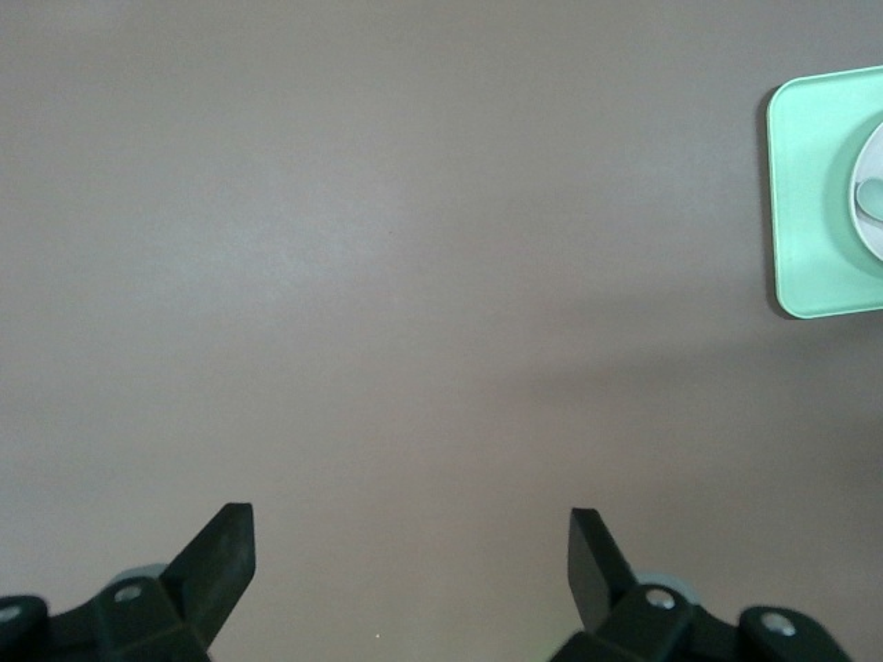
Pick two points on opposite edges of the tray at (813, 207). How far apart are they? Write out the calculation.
Real span ~ 26.9 cm
Opposite edges: (824, 75), (824, 316)
Span in the image = 316 - 75 = 241 px
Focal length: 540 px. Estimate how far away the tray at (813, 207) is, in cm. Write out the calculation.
Distance from the camera = focal length * real span / span in the image = 540 * 26.9 / 241 = 60.3 cm
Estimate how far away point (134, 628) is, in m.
0.097
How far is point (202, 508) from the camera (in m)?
0.667
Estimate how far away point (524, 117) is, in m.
0.600
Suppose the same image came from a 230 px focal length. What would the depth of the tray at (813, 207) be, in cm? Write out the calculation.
Distance from the camera = focal length * real span / span in the image = 230 * 26.9 / 241 = 25.7 cm
